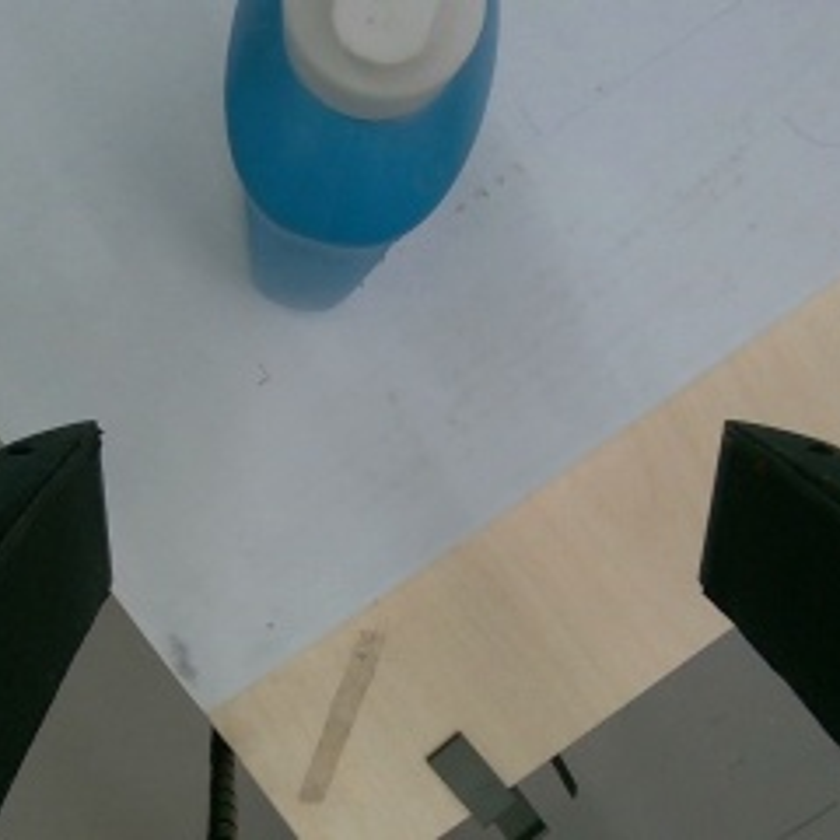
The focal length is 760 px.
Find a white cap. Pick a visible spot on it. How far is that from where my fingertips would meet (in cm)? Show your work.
Where the fingertips would meet: at (394, 463), depth: about 11.2 cm
White cap: at (386, 43), depth: about 11.5 cm
Forward = object depth - fingertip depth = 11.5 - 11.2 = 0.3 cm
Right of the fingertips: about -0.1 cm
Down from the fingertips: about -6.3 cm
Straight-line distance = sqrt(forward^2 + right^2 + down^2) = sqrt(0.3^2 + (-0.1)^2 + (-6.3)^2) = 6.3 cm
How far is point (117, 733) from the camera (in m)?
1.023
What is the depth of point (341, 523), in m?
0.320
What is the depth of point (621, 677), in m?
0.358
